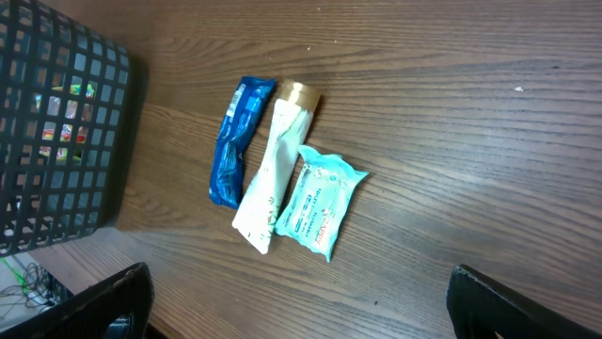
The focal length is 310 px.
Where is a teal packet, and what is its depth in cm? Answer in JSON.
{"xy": [314, 212], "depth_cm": 34.7}
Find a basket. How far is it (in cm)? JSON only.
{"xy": [73, 78], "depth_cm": 45.3}
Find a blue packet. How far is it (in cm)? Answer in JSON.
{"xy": [249, 99], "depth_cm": 41.1}
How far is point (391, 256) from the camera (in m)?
0.337
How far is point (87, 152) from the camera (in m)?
0.508
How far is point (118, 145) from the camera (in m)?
0.551
